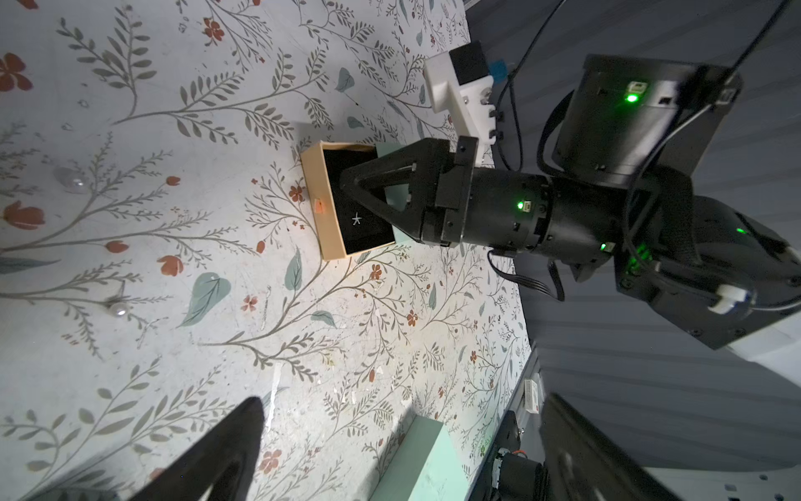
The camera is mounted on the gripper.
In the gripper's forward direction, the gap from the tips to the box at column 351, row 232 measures 0.156 m.
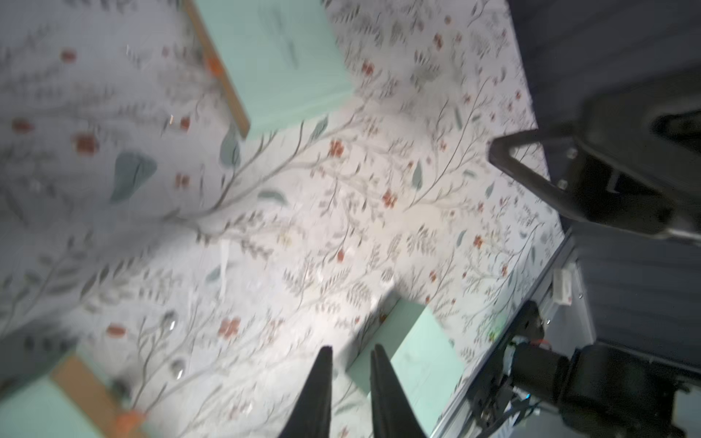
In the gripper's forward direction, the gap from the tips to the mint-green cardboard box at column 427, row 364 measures 0.088 m.
